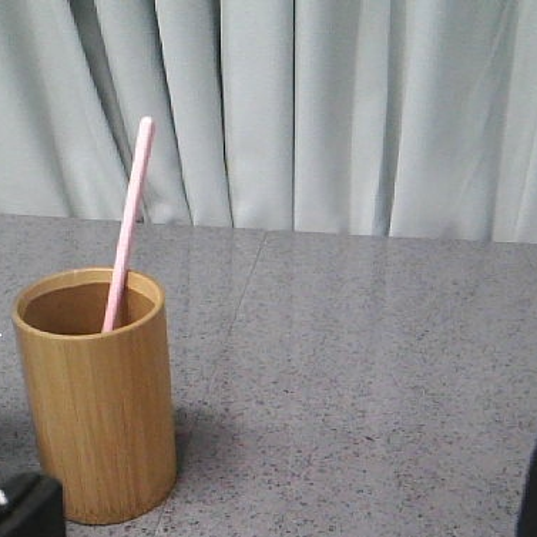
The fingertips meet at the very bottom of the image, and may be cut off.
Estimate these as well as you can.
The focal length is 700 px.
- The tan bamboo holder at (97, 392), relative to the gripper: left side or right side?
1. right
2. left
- 2. left
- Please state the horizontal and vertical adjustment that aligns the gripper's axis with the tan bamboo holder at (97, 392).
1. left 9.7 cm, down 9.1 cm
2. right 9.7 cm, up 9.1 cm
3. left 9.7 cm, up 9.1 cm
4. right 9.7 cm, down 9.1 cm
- 1. left 9.7 cm, down 9.1 cm
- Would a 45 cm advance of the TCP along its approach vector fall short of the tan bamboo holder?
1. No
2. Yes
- 1. No
